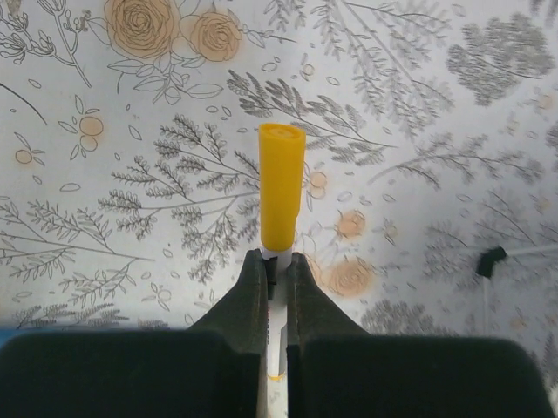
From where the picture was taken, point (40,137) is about 21.5 cm away.
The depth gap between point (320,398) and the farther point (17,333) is 19.8 cm.
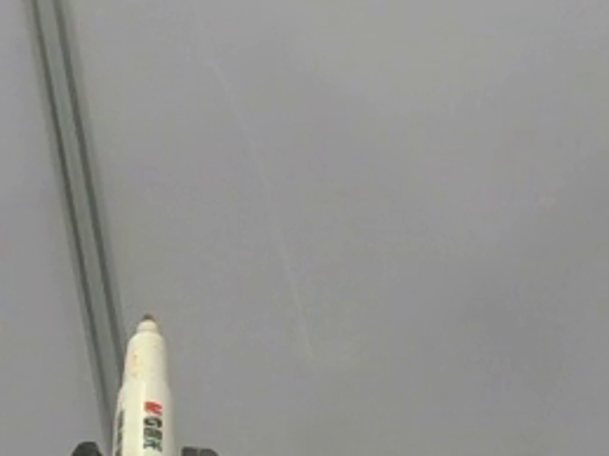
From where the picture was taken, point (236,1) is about 83.7 cm away.
